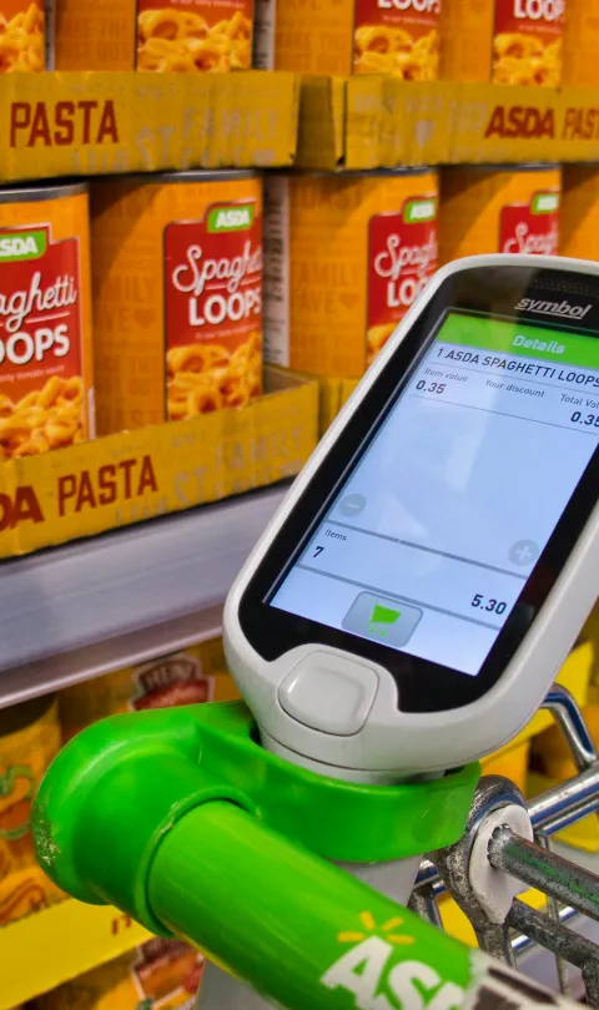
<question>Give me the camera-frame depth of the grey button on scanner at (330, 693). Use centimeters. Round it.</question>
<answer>43 cm</answer>
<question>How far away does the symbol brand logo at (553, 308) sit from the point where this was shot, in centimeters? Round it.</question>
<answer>46 cm</answer>
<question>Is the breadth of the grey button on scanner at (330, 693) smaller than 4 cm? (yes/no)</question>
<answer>yes</answer>
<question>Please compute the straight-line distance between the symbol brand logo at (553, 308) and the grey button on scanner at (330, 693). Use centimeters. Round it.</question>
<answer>11 cm</answer>
